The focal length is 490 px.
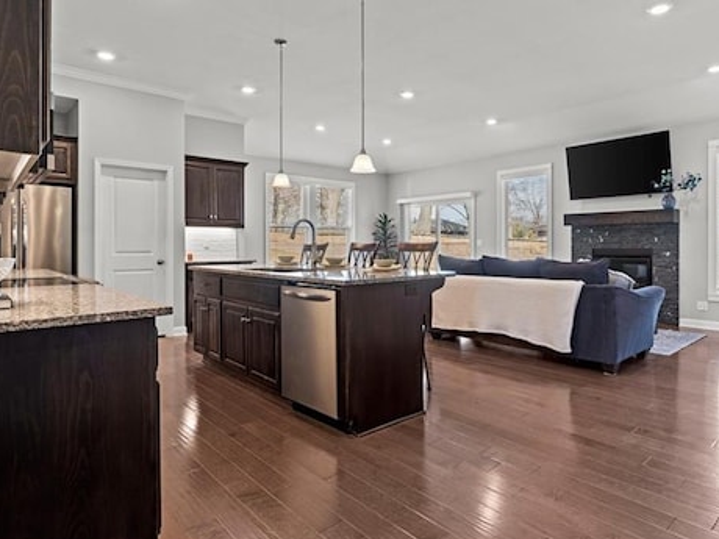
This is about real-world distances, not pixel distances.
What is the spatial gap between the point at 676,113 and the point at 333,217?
6002mm

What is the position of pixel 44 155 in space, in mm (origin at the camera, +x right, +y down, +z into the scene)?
(-1388, -510, 2264)

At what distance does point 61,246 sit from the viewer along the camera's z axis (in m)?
5.23

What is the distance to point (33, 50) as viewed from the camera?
4.31 ft

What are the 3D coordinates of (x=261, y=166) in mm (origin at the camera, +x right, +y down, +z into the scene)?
(-1670, -1799, 8611)

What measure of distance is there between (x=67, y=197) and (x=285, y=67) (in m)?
2.60

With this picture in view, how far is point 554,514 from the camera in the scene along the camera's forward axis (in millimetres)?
1992

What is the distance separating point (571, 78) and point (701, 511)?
14.8 feet

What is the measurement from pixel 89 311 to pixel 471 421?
2288 mm

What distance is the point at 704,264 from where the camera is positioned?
6046 mm

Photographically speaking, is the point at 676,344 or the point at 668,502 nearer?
the point at 668,502

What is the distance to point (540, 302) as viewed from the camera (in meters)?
4.41

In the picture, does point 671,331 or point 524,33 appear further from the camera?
point 671,331

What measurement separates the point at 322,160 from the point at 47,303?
25.3ft

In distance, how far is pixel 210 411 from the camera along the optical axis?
133 inches

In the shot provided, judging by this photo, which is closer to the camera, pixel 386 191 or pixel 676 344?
pixel 676 344

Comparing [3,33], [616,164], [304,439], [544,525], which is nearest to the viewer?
[3,33]

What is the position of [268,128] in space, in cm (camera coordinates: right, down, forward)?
(-136, -213, 746)

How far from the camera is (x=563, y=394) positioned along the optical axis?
11.7 feet

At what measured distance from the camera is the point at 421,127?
24.6 feet

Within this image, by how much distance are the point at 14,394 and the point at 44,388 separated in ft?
0.22

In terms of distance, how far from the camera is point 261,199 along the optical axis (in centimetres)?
844

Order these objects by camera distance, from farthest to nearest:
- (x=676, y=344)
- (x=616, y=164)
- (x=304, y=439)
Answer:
1. (x=616, y=164)
2. (x=676, y=344)
3. (x=304, y=439)
